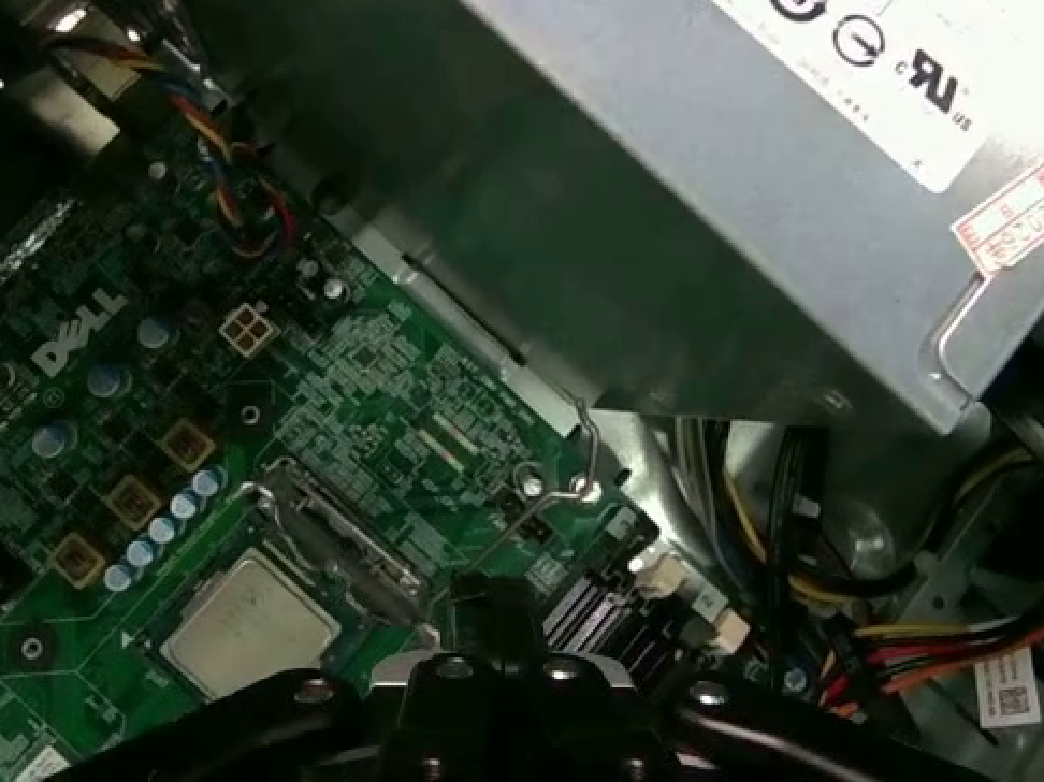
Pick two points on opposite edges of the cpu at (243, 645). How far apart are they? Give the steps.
Real size ≈ 3.2 cm
Endpoints: (203, 689), (298, 587)
Size in the image = √((298 − 203)² + (689 − 587)²) = 139 px
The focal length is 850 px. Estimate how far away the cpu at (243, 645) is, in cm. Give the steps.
Depth = focal length × real size ÷ size in the image = 850 × 3.2 ÷ 139 = 19.6 cm
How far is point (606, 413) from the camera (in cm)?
23.2
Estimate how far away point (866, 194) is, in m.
0.086
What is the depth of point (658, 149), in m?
0.085
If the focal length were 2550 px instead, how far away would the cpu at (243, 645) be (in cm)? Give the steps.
Depth = focal length × real size ÷ size in the image = 2550 × 3.2 ÷ 139 = 58.7 cm
